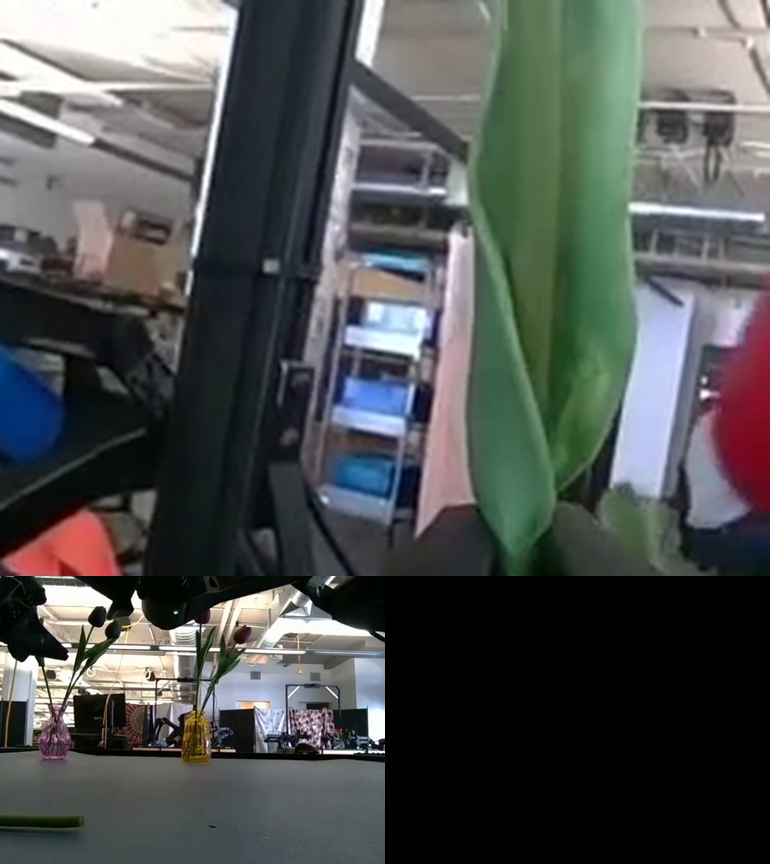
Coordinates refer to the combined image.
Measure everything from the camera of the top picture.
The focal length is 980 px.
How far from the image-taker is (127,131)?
509.3 centimetres

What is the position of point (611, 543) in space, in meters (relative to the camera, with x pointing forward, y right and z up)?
(0.090, 0.022, -0.024)

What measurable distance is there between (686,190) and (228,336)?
4.89 meters

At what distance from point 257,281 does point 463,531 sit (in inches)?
9.69

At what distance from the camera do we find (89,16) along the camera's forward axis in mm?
4878

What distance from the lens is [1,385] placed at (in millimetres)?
2512

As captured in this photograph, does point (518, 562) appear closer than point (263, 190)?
Yes

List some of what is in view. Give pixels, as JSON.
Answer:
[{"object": "green stem", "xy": [551, 233]}]

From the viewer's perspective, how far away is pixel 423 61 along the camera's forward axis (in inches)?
191.12

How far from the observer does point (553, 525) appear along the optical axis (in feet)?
0.32

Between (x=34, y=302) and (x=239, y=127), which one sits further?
(x=34, y=302)

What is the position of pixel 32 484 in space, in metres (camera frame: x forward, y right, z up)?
(0.545, -0.198, -0.111)

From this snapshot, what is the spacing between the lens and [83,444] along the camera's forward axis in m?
0.57

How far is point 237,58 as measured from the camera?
0.35m

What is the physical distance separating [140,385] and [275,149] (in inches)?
12.08

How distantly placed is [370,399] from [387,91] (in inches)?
62.72

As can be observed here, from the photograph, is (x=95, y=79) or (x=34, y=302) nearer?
(x=34, y=302)

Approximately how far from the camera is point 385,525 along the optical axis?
16.583 ft
